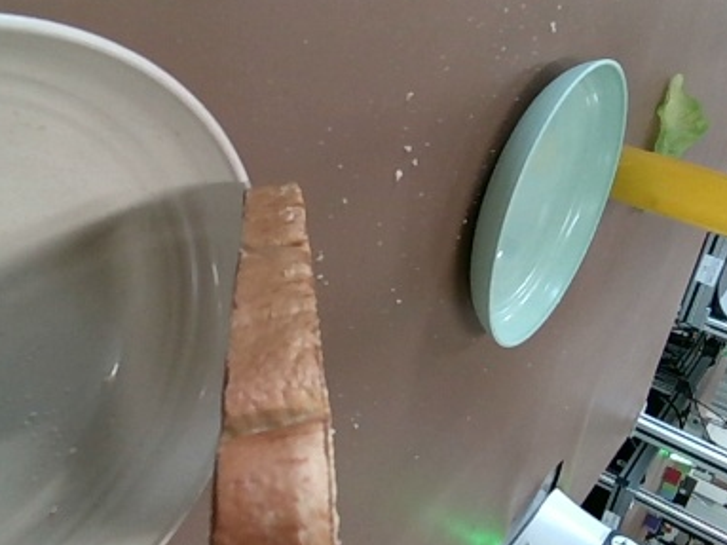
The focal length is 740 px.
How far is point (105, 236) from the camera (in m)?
0.219
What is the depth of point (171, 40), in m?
0.221
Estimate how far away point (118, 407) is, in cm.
25.0
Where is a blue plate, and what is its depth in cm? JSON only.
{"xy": [549, 187], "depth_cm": 52.6}
